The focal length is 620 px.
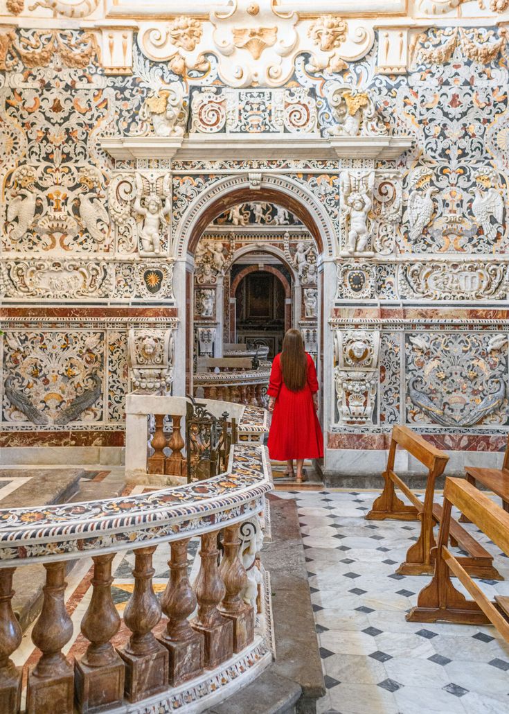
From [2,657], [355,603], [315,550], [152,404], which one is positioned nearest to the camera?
[2,657]

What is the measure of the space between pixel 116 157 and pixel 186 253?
140cm

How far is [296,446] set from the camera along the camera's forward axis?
727 centimetres

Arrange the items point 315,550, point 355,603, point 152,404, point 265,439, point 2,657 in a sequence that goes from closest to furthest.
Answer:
1. point 2,657
2. point 355,603
3. point 315,550
4. point 152,404
5. point 265,439

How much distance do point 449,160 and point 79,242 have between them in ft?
14.9

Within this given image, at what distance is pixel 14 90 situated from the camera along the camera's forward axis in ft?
24.4

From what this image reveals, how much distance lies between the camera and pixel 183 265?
7535 mm

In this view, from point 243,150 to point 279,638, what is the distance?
5.69 metres

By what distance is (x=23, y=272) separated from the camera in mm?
7500

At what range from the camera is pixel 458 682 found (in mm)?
3170

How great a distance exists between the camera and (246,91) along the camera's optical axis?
7.41 meters

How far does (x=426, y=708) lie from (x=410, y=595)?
53.2 inches

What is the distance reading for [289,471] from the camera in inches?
301

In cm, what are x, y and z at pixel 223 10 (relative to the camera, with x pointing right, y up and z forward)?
(-36, 405, 727)

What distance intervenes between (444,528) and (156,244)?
15.9 feet

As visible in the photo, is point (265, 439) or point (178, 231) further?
point (265, 439)

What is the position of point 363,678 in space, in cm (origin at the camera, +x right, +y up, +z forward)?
(56, -167, 322)

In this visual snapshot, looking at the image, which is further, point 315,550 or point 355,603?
point 315,550

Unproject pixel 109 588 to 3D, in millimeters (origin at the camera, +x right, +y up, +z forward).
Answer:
(-529, -840, 2262)

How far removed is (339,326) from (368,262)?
2.72 feet

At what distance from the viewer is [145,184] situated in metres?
7.36

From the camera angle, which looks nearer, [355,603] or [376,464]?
[355,603]

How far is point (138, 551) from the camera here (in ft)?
7.56
